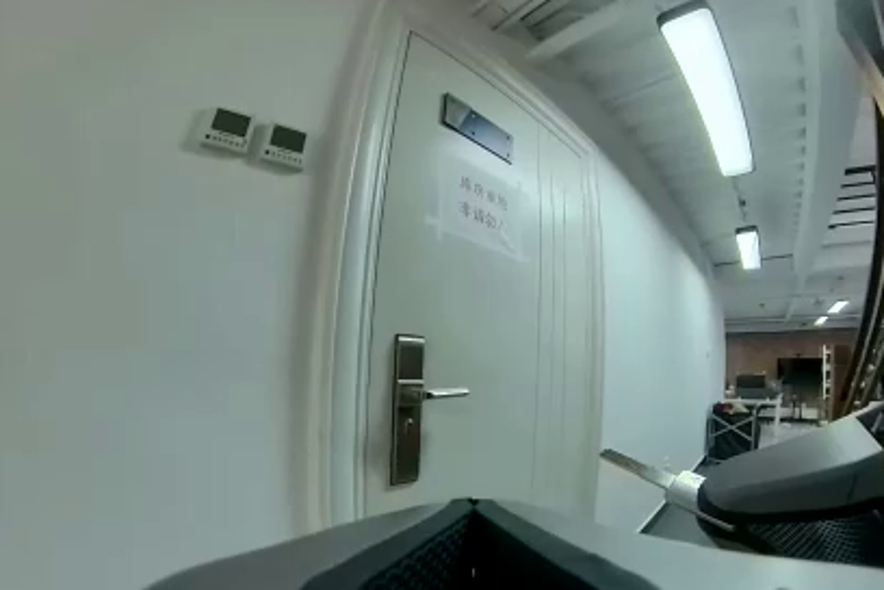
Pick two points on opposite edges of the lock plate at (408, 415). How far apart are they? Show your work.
True span ≈ 33.1 cm
Opposite edges: (404, 485), (409, 335)
Span in pixels = sqrt((409 - 404)^2 + (485 - 335)^2) = 150 px
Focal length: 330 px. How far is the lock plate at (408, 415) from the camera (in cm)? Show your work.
Distance from the camera = focal length * true span / span in pixels = 330 * 33.1 / 150 = 72.8 cm
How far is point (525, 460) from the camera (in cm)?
95.6
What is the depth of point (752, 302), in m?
3.525
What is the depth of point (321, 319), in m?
0.564
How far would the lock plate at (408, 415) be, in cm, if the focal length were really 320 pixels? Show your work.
Distance from the camera = focal length * true span / span in pixels = 320 * 33.1 / 150 = 70.6 cm
